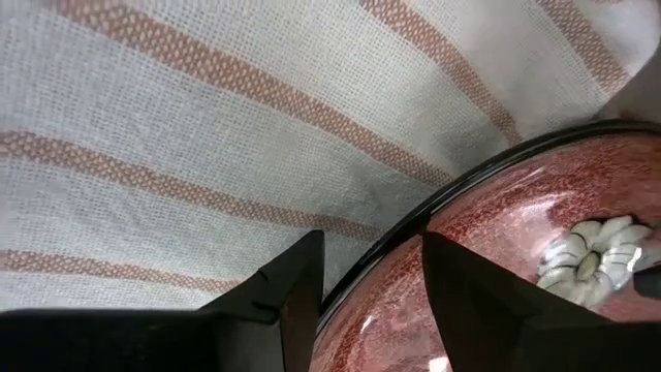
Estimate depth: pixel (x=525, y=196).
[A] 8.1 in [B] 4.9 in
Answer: B
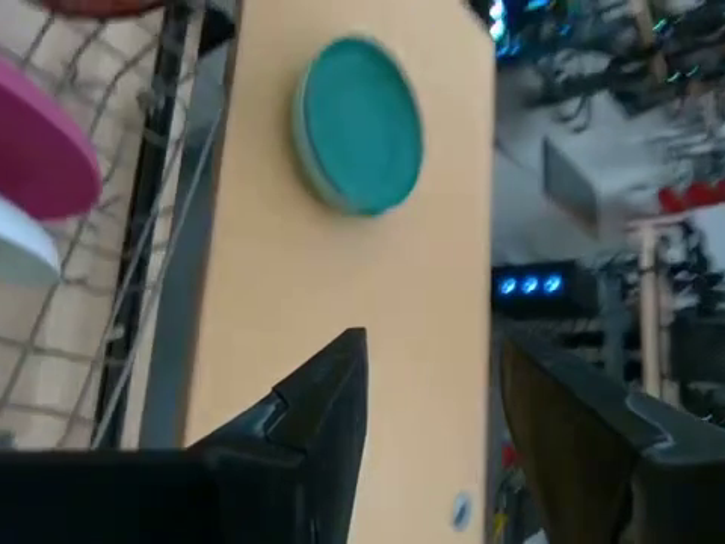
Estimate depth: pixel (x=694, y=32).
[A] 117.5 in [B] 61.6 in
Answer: A
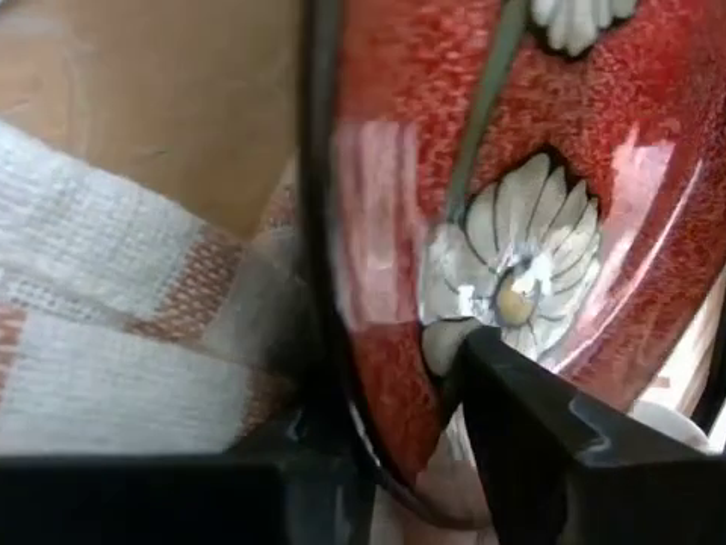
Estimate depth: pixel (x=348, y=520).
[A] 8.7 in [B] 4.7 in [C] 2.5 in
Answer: C
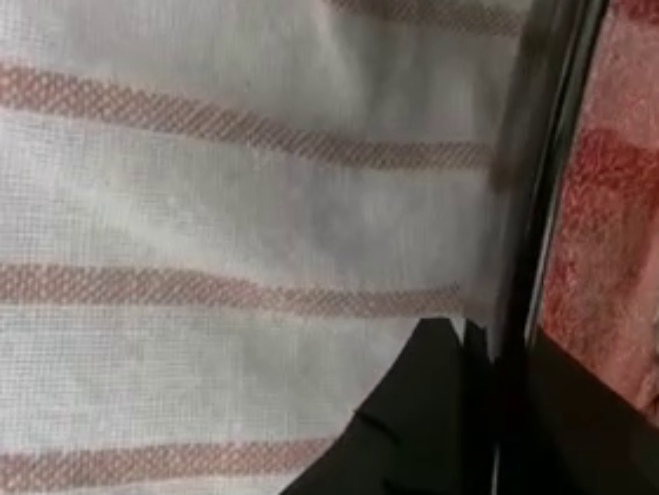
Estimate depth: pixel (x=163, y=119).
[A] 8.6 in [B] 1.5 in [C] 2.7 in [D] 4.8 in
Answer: D
